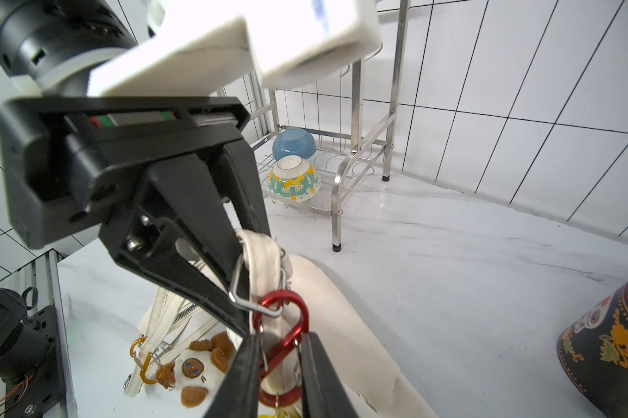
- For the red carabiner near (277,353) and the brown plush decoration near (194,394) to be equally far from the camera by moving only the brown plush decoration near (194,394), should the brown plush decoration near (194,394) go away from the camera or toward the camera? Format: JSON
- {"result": "toward the camera"}
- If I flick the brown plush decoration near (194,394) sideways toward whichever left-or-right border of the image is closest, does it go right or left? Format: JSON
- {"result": "left"}
